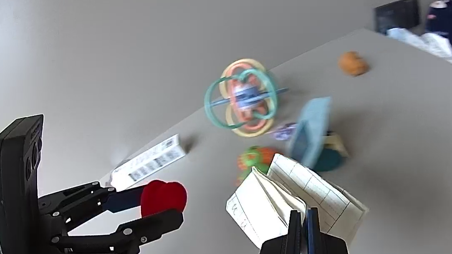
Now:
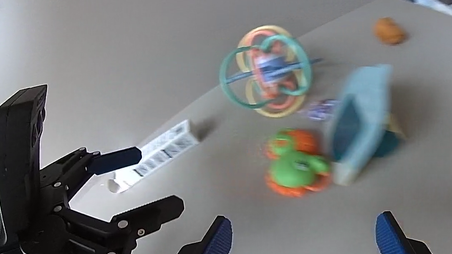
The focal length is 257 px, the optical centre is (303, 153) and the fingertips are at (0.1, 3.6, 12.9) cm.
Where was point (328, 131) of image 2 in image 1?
[288, 149]
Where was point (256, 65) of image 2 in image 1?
[233, 93]
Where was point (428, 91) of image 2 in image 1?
[380, 116]
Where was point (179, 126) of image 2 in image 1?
[169, 140]
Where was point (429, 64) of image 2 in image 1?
[384, 92]
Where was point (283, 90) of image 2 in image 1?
[255, 114]
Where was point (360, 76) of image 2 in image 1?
[312, 106]
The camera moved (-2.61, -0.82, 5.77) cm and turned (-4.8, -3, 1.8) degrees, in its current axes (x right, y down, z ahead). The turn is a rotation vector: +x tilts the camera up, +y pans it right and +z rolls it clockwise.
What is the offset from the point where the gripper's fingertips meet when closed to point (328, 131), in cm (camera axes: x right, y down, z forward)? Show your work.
Match in image 1: (288, 149)
Lens distortion: small
Without the rotation = (288, 149) rotated by (4.8, 3, -1.8) degrees = (301, 128)
Shift in x = 301 - 328 = -27 px
Pixels from centre = 301 - 303 = -2 px
Depth = (focal length * move right - pixels from centre * move ahead) / shift = (257 * (-2.61) - (-2) * 5.77) / (-27) = (-670.77 - (-11.54)) / (-27) = -659.23 / (-27) = 24.4 cm
Right of the camera = (x - centre x) * depth / focal length = (328 - 303) * 24.4 / 257 = 2.4 cm
Down from the camera = (y - centre y) * depth / focal length = (131 - 153) * 24.4 / 257 = -2.1 cm
Offset = (right, down, depth) - fingertips = (2.4, -2.1, 24.4) - (0.1, 3.6, 12.9) = (2.3, -5.7, 11.5) cm
Would the fingertips close on that exact spot? no
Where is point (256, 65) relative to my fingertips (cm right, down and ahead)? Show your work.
Match in image 1: (233, 93)
Lens distortion: too large to triangulate
Depth: about 26.7 cm
Right of the camera: about -5.2 cm
Down from the camera: about -9.7 cm
Offset = (right, down, depth) - fingertips = (-5.2, -9.7, 26.7) - (0.1, 3.6, 12.9) = (-5.3, -13.3, 13.8) cm
Would the fingertips close on that exact spot? no
